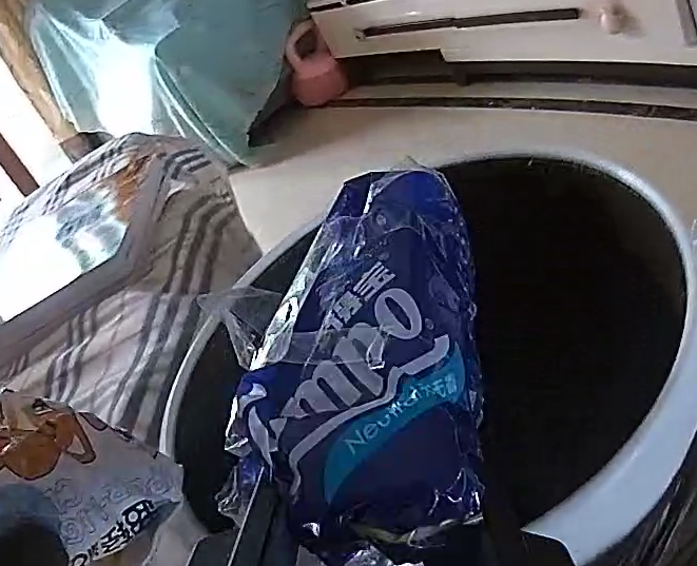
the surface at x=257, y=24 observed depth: 71.4 inches
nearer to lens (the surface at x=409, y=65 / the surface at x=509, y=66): The surface at x=509, y=66
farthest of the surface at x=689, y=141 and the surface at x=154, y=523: The surface at x=689, y=141
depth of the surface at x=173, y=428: 9.3 inches
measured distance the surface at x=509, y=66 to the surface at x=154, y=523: 59.9 inches
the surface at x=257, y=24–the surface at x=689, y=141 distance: 50.3 inches
